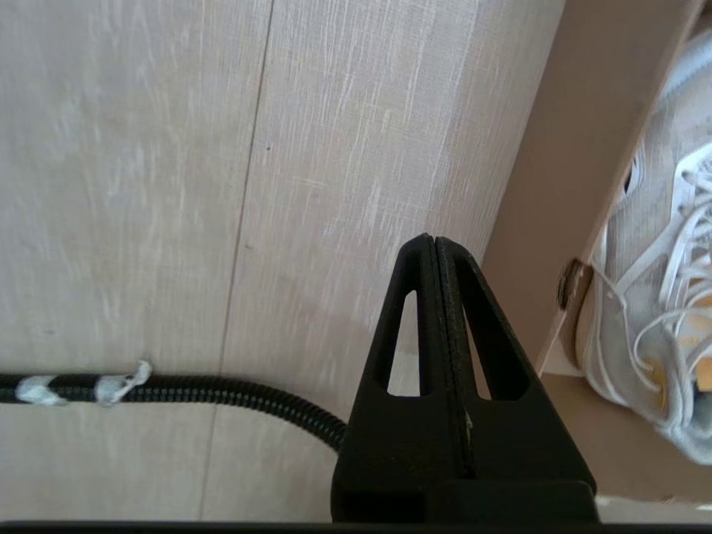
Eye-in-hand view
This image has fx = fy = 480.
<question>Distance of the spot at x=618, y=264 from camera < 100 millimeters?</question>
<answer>No</answer>
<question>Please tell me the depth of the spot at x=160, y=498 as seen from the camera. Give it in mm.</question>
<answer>About 500 millimeters</answer>
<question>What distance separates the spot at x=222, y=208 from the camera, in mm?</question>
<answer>About 352 millimeters</answer>
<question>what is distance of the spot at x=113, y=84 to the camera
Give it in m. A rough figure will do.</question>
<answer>About 0.31 meters</answer>
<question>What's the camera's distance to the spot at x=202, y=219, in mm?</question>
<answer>About 355 millimeters</answer>
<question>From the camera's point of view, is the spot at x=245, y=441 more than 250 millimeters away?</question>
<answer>Yes</answer>
